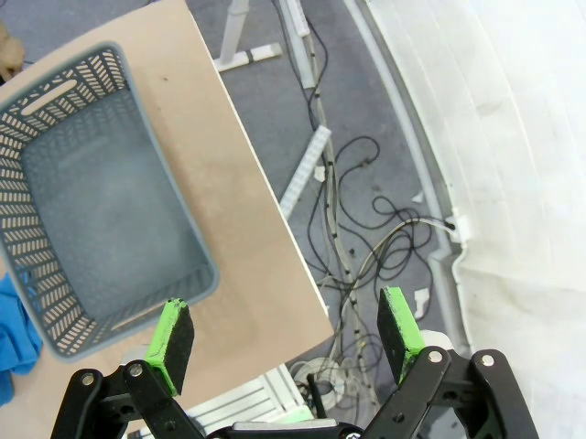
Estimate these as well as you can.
Need depth of the grey floor at (x=358, y=119) from the camera. (Unit: m) Just the number.

1.459

What distance is pixel (x=150, y=226) from the camera at, in m? Just the number.

0.416

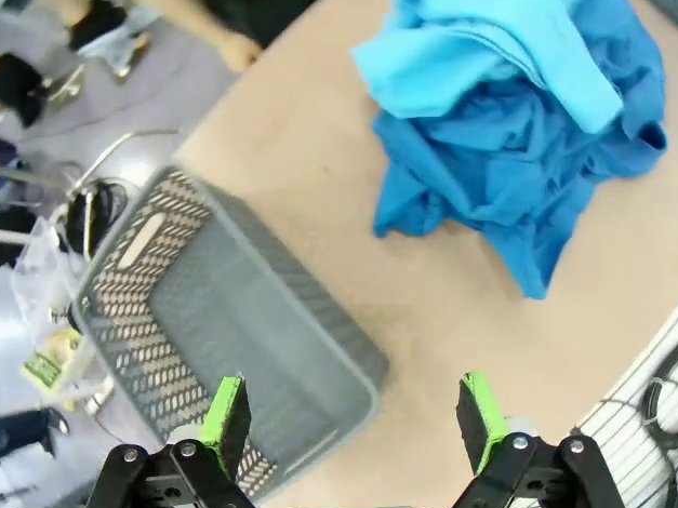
Need depth of pixel (x=331, y=57) from the camera. (Unit: m) Just the number.

0.446

What distance is pixel (x=425, y=237) from the camera at, in m? Just the number.

0.404

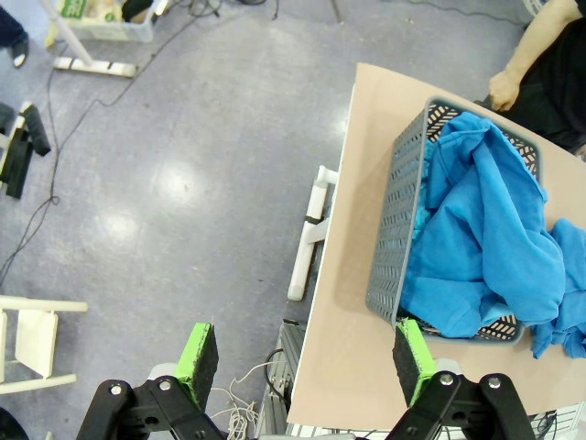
Need depth of the floor at (x=165, y=183) from the camera. (Unit: m) Just the number.

1.296

What distance is pixel (x=366, y=284) from the camera at, in m? Just the number.

0.478

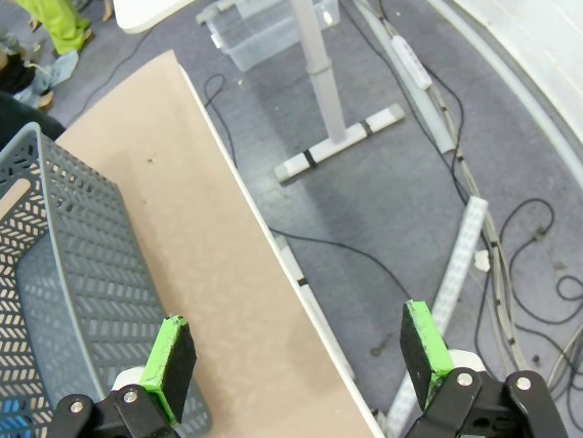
Need depth of the power strip at (x=406, y=55) from the camera. (Unit: m) Just the number.

1.271

What distance is pixel (x=77, y=70) from the camera at, in m? Just the number.

1.834

